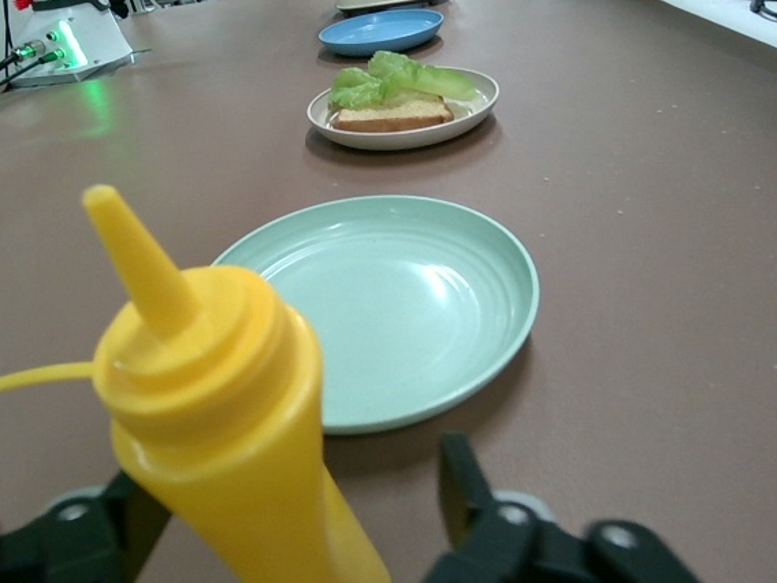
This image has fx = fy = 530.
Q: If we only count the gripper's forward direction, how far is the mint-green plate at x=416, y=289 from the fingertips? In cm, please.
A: 16.2 cm
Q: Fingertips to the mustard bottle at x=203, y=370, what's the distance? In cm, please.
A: 9.2 cm
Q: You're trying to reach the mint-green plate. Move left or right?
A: right
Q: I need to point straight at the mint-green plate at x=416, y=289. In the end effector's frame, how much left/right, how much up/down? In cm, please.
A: right: 5.4 cm; up: 2.1 cm
